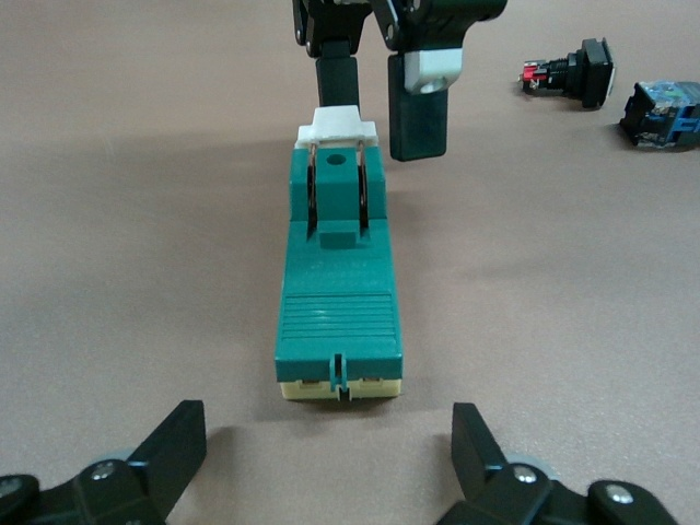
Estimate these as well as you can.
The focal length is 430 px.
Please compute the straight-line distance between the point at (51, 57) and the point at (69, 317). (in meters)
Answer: 0.353
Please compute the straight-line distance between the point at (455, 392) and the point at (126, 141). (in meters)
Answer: 0.273
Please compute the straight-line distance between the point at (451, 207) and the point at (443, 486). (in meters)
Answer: 0.147
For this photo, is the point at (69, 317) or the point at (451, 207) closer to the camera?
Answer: point at (69, 317)
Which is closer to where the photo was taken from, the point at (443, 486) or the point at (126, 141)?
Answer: point at (443, 486)
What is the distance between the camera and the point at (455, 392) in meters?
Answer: 0.159
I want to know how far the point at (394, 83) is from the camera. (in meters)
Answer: 0.175
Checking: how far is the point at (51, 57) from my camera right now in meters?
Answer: 0.405
